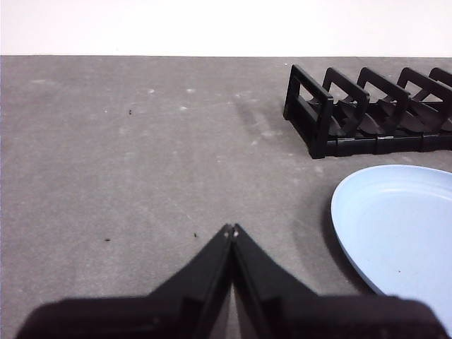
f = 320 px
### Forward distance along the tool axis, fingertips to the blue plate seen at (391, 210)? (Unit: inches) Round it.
Projected onto the approach axis, the distance from the fingertips to the blue plate seen at (391, 210) comes to 7 inches.

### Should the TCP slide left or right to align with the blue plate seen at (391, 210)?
To center on the blue plate seen at (391, 210), the arm must translate right.

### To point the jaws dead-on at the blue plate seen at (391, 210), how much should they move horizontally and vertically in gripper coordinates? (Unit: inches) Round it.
The sideways and vertical offset from the gripper's axis to the blue plate seen at (391, 210) is 6 inches to the right and 3 inches down.

